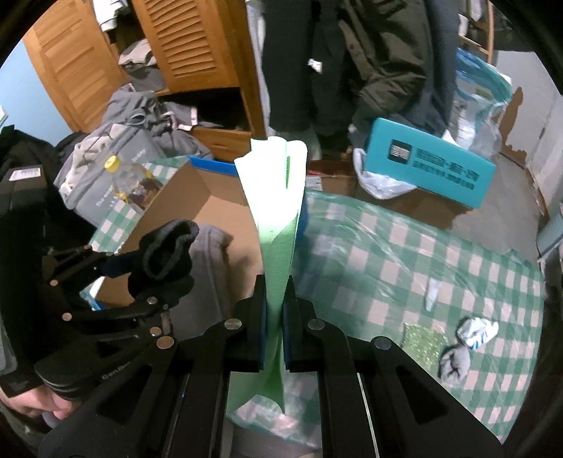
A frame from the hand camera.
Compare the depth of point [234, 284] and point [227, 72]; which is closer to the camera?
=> point [234, 284]
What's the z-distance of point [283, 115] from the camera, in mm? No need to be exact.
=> 529
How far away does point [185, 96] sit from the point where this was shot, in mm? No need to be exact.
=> 891
